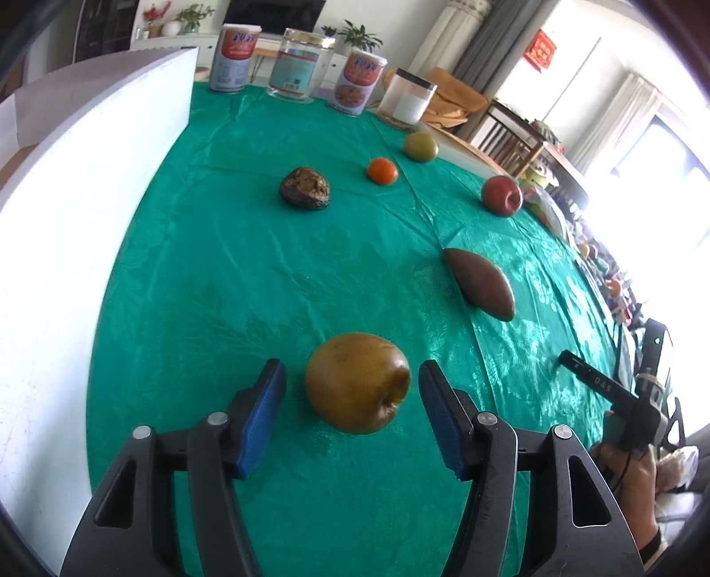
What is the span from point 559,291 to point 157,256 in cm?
50.0

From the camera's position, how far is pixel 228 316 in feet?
0.474

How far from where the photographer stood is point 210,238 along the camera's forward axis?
6.60 inches

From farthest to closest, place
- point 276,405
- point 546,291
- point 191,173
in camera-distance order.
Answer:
point 546,291
point 191,173
point 276,405

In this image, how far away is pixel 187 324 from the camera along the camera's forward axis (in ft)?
0.432

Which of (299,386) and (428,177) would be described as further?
(428,177)

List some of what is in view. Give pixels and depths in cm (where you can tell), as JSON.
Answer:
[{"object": "white foam board", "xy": [80, 187]}, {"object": "red apple", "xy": [502, 195], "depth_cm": 34.8}, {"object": "brown-yellow pear", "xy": [357, 383], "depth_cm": 10.4}, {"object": "green fruit", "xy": [420, 147], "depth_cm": 35.2}, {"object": "sweet potato", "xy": [480, 283], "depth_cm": 21.5}, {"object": "dark wrinkled fruit", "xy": [305, 187], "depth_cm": 20.1}]

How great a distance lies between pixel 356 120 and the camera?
40.1cm

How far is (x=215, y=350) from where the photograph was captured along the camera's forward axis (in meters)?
0.132

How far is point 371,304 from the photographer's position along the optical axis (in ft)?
0.621

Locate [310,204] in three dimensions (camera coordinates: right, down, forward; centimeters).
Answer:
(-3.2, -7.1, 20.7)

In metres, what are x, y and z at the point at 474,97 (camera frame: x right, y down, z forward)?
(1.034, -1.654, 1.695)

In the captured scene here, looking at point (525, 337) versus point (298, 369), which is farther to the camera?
point (525, 337)

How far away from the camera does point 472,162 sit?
45.6 cm

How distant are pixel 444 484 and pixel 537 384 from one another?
5.90 inches

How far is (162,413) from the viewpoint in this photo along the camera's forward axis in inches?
4.00

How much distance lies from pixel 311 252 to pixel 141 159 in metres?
0.155

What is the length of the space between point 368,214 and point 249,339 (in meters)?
0.160
